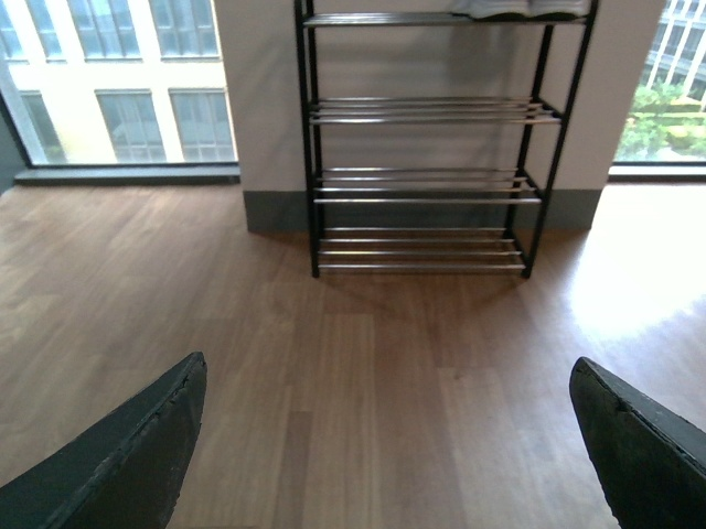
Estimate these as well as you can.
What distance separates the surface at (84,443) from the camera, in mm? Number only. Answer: 68
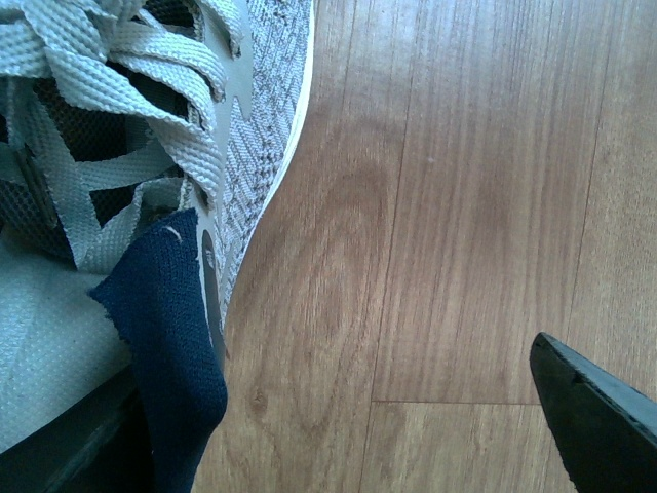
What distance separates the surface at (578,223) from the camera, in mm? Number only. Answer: 213
